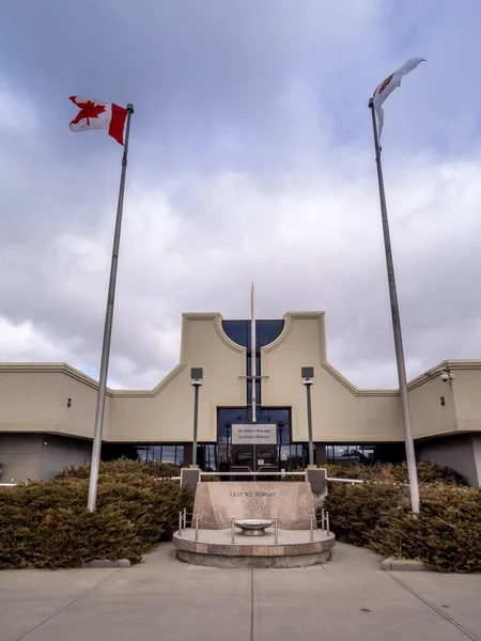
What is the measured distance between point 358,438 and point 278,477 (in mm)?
5048

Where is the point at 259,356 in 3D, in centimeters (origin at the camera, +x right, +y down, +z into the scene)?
(109, 209, 2709)

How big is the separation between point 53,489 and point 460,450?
1674cm

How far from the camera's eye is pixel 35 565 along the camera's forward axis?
9570 mm

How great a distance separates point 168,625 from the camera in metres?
6.18

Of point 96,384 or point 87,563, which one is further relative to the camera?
point 96,384

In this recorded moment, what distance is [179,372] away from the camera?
26609 mm

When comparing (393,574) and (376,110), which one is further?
(376,110)

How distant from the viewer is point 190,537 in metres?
11.2

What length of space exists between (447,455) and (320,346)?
882 cm

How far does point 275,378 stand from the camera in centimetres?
2644

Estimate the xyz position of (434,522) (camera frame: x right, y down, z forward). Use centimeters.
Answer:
(399, 416, 953)

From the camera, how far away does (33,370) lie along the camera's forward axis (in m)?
20.3

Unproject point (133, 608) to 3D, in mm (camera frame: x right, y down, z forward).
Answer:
(-1596, 4281, 6895)

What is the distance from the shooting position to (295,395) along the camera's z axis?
26.2 metres

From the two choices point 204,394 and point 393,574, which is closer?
point 393,574

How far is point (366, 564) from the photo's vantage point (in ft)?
33.8

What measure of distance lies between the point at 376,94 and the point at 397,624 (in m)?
12.4

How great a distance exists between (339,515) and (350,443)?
13204 millimetres

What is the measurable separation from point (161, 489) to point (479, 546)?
8051 mm

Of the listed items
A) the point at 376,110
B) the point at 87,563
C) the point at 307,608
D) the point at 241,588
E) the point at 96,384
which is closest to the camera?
the point at 307,608

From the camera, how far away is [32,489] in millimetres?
10805

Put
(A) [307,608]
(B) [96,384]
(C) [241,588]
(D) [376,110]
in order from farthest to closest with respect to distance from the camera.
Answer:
(B) [96,384]
(D) [376,110]
(C) [241,588]
(A) [307,608]
